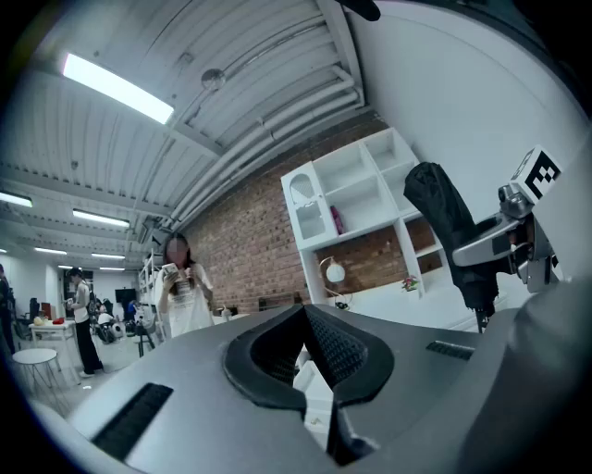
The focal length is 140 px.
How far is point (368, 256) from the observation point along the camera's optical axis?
1.058 metres

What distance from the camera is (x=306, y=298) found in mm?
1229

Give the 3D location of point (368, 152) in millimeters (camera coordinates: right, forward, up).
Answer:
(490, 842, 598)

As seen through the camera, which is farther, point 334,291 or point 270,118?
point 270,118

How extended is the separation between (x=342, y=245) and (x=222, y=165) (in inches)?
62.27

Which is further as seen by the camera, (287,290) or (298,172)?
(287,290)

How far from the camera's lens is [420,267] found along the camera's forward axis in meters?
0.833

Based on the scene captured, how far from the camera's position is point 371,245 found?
1058 millimetres

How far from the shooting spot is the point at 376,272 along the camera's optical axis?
1.015 metres

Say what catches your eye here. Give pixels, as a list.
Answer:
- umbrella (449, 222)

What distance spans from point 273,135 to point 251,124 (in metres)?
0.451

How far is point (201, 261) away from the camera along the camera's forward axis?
201.3 centimetres

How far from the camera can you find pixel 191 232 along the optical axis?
2.274 metres

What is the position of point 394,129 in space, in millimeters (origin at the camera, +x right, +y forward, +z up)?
(699, 756, 792)

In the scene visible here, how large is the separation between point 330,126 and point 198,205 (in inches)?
86.43

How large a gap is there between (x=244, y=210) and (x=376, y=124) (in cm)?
179.9

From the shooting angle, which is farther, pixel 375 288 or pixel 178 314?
pixel 375 288

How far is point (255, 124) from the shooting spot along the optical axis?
54.66 inches
